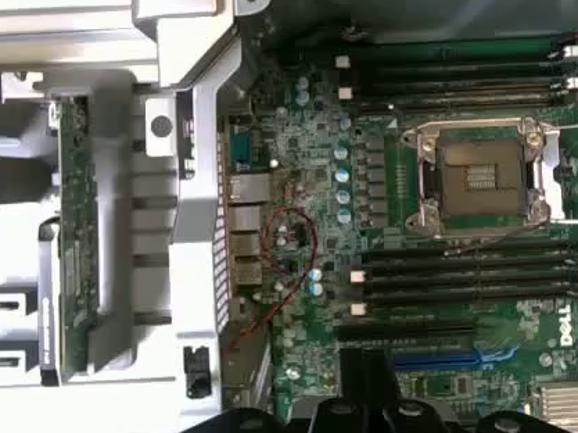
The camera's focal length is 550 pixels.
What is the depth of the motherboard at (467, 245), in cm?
36.3
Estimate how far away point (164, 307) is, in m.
0.380
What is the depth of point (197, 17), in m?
0.217
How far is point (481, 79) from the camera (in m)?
0.365
